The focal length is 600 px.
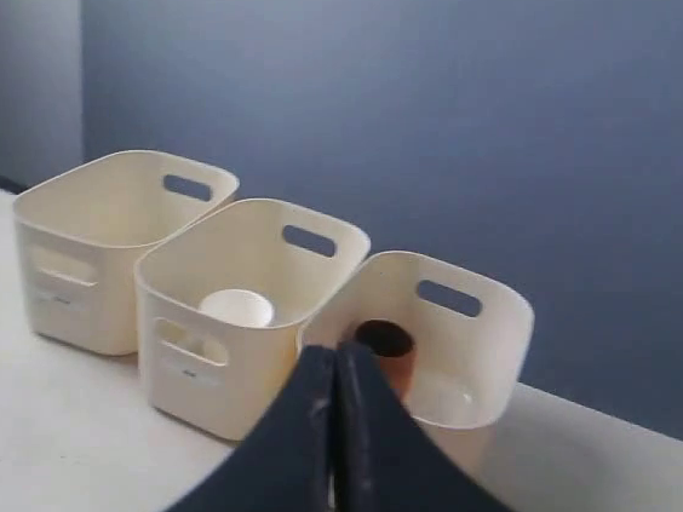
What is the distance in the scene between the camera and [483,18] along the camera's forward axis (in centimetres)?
84.4

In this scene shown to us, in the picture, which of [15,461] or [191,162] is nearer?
[15,461]

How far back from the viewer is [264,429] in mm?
85

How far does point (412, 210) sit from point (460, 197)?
0.087m

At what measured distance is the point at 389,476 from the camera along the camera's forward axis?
0.074 meters

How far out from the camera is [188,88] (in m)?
1.090

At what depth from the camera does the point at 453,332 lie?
0.671 m

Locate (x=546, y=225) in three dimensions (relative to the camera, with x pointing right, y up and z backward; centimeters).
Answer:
(32.3, 4.8, -94.1)

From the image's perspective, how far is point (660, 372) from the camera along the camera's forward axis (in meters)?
0.979

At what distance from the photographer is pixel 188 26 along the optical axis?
3.391ft

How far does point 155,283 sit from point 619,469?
504 mm

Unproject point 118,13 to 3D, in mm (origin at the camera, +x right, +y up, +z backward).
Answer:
(-408, 442, -1077)

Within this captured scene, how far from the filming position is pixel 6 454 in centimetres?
53.0

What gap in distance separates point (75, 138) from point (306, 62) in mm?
569

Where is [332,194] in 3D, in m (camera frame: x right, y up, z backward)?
(-0.016, 0.111, -1.064)

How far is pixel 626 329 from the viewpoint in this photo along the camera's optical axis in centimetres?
96.9

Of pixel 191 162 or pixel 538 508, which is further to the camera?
pixel 191 162

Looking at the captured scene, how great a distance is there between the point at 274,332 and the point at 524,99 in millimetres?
571

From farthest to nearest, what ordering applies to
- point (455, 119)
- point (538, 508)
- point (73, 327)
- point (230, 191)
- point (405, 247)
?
point (405, 247)
point (455, 119)
point (230, 191)
point (73, 327)
point (538, 508)

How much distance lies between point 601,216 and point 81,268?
2.366 ft

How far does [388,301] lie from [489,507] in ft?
1.987

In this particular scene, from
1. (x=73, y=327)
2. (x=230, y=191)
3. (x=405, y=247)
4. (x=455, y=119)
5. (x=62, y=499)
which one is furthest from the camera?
(x=405, y=247)

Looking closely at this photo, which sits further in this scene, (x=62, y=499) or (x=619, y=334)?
(x=619, y=334)
